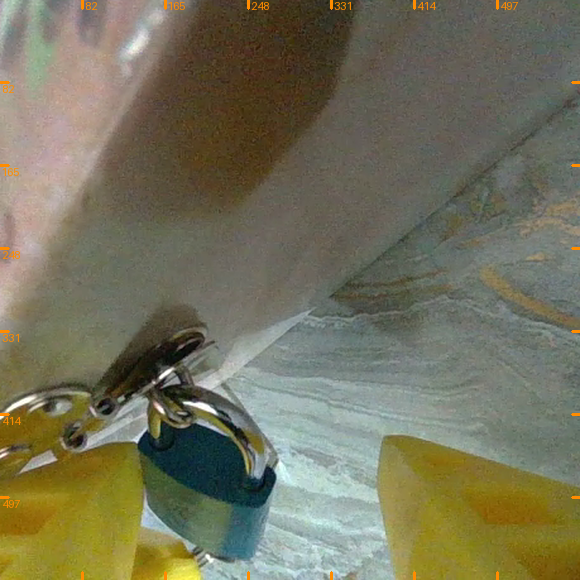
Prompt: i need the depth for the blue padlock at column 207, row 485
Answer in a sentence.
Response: In camera coordinates, the blue padlock at column 207, row 485 has a depth of 8.7 cm.

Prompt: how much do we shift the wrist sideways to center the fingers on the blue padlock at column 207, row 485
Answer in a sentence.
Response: The lateral move that lines the hand up with the blue padlock at column 207, row 485 is 1.0 cm to the left.

